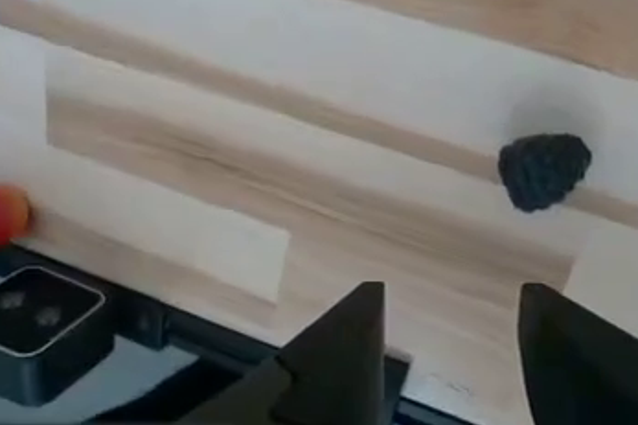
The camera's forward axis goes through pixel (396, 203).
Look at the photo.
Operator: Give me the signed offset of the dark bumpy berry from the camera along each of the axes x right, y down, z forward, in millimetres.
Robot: (42, -8, 173)
